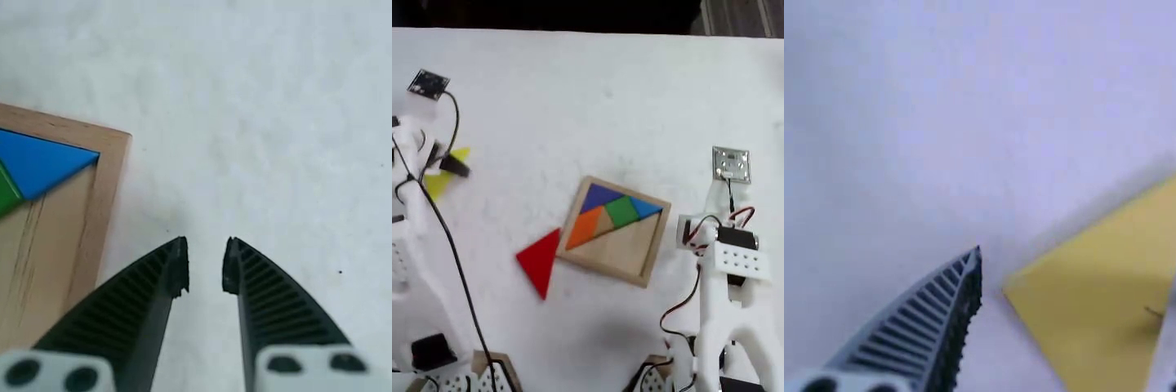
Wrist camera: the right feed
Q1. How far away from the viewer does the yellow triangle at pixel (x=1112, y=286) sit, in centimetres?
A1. About 11.6 cm.

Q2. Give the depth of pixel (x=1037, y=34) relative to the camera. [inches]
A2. About 4.5 in.

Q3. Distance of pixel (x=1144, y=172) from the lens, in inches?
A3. About 4.5 in.

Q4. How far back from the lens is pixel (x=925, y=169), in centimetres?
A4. About 13.4 cm.

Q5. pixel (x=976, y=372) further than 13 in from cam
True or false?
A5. False.

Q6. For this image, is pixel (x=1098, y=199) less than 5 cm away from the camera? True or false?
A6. False.

